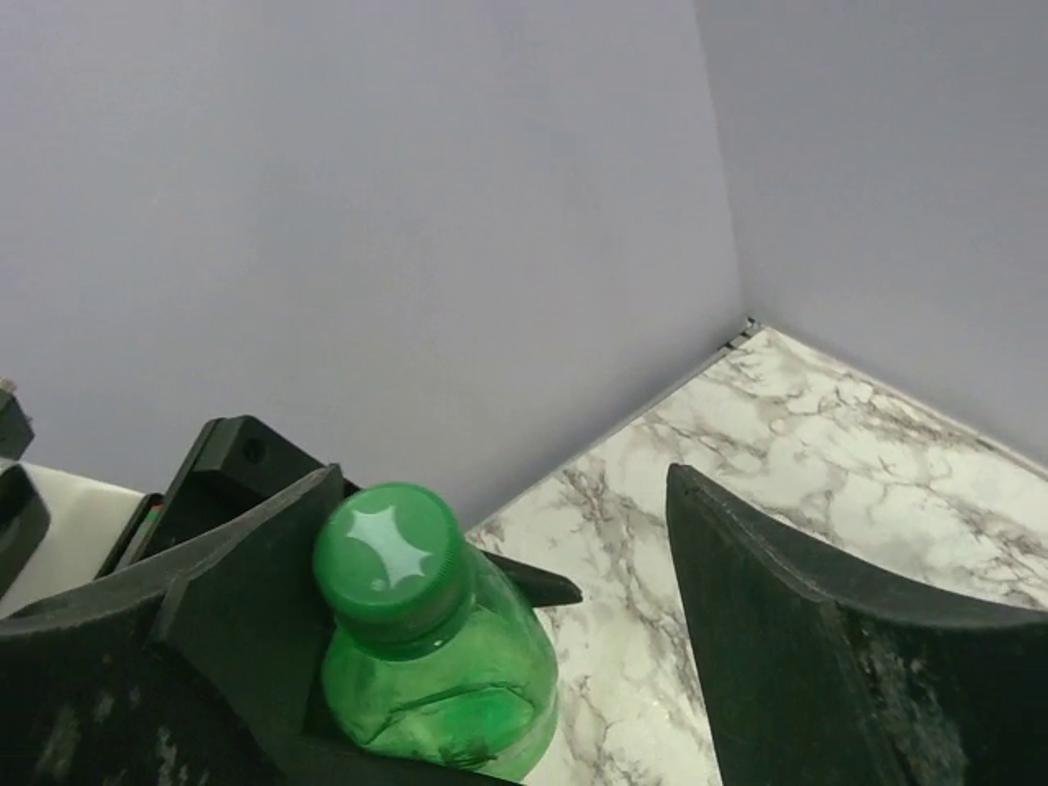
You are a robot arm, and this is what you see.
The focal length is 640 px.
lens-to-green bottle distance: 15 cm.
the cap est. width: 3 cm.
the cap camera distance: 12 cm.
